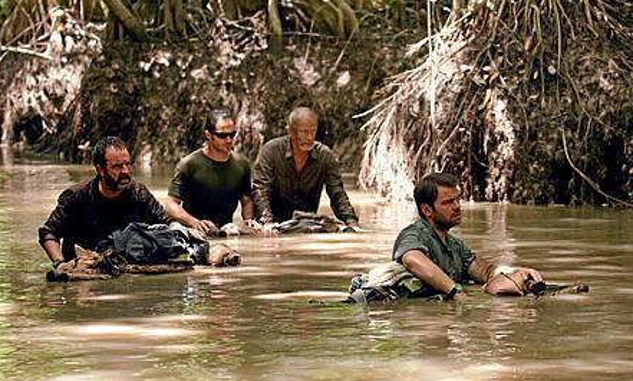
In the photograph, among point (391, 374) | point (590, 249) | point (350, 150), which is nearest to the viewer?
point (391, 374)

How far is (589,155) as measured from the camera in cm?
1708

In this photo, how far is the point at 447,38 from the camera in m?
18.7

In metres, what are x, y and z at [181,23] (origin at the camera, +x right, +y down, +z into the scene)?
(-1.89, -2.34, 25.42)

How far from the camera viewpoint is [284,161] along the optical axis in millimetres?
14913

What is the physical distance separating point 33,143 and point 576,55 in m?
14.1

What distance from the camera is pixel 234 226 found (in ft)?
48.2

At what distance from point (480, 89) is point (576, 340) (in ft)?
29.9

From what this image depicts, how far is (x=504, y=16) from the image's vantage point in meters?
18.1

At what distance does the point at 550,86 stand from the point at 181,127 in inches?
336

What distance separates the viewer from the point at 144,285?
11.7m

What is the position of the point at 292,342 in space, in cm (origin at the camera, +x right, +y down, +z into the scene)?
(-12, 76, 903)

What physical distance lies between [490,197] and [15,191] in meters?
5.63

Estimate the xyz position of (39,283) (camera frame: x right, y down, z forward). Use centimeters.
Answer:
(-180, 61, 1176)

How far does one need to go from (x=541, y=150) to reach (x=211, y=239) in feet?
13.6

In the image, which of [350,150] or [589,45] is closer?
[589,45]

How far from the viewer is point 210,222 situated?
14.5 m

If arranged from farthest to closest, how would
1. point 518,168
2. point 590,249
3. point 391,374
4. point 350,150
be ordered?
point 350,150, point 518,168, point 590,249, point 391,374

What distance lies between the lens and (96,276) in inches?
466

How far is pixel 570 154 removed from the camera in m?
17.1

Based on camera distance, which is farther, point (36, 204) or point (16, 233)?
point (36, 204)

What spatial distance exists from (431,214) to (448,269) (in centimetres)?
41

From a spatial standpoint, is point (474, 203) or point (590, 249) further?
point (474, 203)
